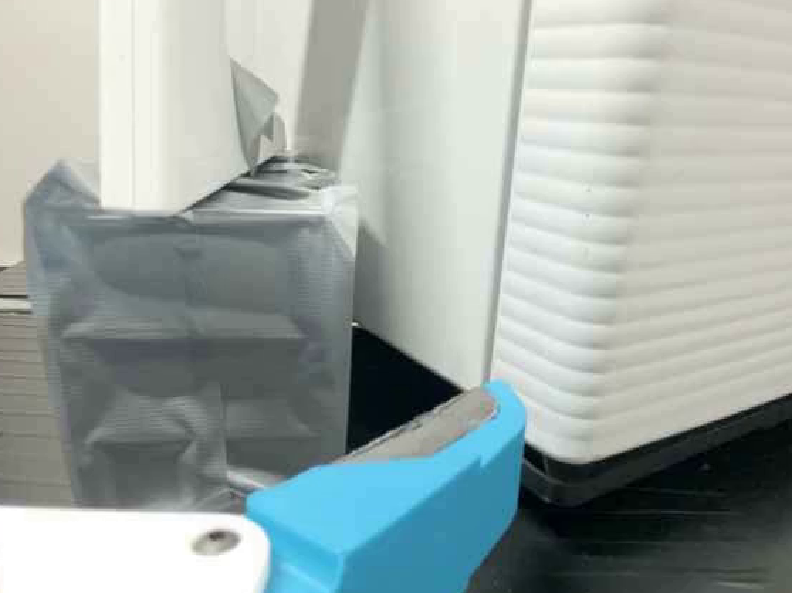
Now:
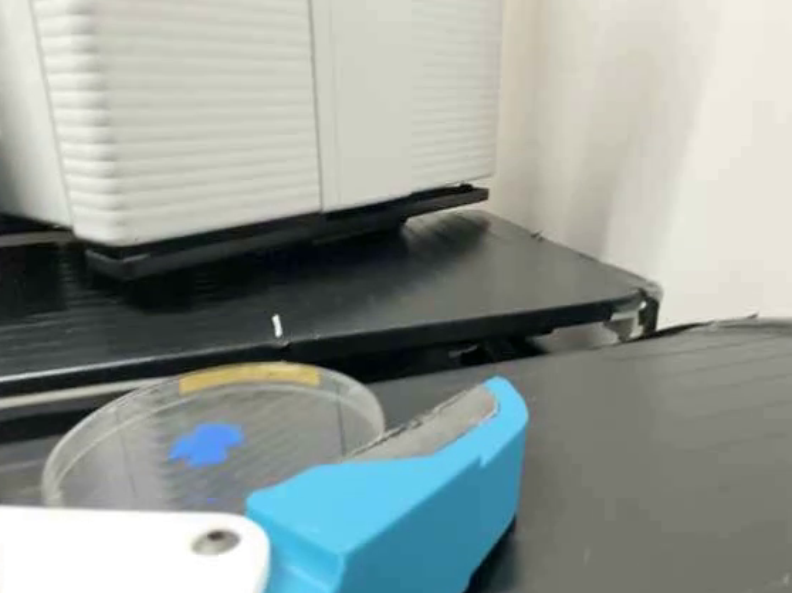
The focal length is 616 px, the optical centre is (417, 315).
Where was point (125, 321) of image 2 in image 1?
[540, 560]
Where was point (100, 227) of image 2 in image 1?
[550, 435]
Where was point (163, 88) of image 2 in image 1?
[697, 237]
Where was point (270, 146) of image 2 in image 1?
[784, 310]
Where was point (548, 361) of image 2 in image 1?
out of view
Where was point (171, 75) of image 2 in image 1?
[712, 217]
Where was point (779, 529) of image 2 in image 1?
out of view
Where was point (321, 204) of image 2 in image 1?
out of view
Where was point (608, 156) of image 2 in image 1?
out of view
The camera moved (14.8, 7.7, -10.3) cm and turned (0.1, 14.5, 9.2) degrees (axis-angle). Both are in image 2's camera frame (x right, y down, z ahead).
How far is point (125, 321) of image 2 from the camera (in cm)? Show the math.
Same point in image 1: (540, 560)
Lens distortion: small
Without the rotation = (540, 560) rotated by (-0.1, -14.5, -9.2) degrees = (420, 545)
Shift in x = 420 - 125 = 295 px
Pixels from centre = 420 - 417 = 3 px
Depth = (focal length * move right - pixels from centre * move ahead) / shift = (616 * 14.8 - 3 * (-10.3)) / 295 = (9116.8 - (-30.9)) / 295 = 9147.7 / 295 = 31.0 cm
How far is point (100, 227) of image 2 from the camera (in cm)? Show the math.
Same point in image 1: (550, 435)
Lens distortion: small
Without the rotation = (550, 435) rotated by (-0.1, -14.5, -9.2) degrees = (410, 423)
Shift in x = 410 - 100 = 310 px
Pixels from centre = 410 - 417 = -7 px
Depth = (focal length * move right - pixels from centre * move ahead) / shift = (616 * 14.8 - (-7) * (-10.3)) / 310 = (9116.8 - 72.1) / 310 = 9044.7 / 310 = 29.2 cm
